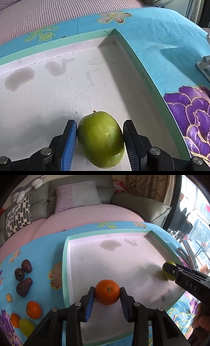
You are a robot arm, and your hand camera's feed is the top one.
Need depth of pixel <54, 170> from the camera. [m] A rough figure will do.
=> I'd estimate 0.06 m.
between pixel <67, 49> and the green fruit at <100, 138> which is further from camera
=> My answer is pixel <67, 49>.
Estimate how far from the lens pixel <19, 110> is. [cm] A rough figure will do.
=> 17 cm from the camera.
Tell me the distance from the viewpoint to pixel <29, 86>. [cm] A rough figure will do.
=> 20 cm.
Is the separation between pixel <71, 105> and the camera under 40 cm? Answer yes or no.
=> yes
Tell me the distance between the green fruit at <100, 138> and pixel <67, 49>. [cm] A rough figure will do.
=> Around 17 cm, point to point.
